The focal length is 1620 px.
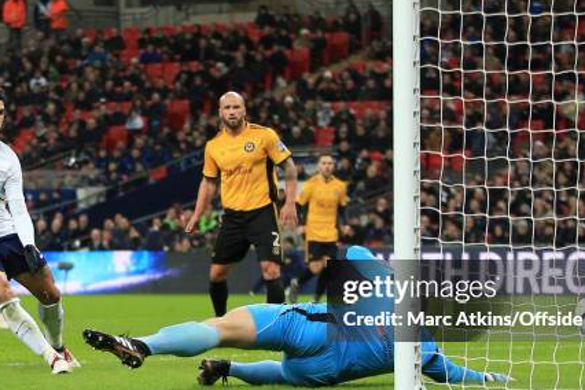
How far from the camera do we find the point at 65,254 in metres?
31.5

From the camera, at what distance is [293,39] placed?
3751cm

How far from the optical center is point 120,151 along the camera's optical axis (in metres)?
35.1

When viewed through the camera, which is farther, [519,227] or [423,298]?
[519,227]

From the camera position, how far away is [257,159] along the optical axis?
49.5 feet

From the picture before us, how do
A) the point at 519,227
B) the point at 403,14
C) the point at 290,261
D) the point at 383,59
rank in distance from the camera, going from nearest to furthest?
the point at 403,14, the point at 519,227, the point at 290,261, the point at 383,59

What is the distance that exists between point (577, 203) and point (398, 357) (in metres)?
6.57

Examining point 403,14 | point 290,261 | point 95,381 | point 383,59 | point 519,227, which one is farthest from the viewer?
point 383,59

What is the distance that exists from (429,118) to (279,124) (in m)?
4.77

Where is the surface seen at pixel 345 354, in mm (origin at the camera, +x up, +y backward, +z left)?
(-977, -9910, -323)

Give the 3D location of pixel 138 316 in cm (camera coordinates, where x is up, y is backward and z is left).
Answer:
(-161, -2140, 204)

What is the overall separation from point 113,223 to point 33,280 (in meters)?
20.1

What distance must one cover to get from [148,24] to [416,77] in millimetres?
32530

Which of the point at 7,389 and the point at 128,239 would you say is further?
the point at 128,239

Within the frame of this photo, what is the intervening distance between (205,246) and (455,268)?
34.3 feet

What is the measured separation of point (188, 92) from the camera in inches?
1428

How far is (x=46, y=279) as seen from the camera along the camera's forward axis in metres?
12.1

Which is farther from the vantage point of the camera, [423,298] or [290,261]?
[290,261]

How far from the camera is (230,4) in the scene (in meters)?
40.2

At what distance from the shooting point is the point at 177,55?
38470 mm

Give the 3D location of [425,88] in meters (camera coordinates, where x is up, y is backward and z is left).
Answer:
(1.84, -28.19, -2.30)

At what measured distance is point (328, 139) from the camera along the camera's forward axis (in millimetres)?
32945

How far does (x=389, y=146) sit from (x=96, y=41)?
1114 centimetres
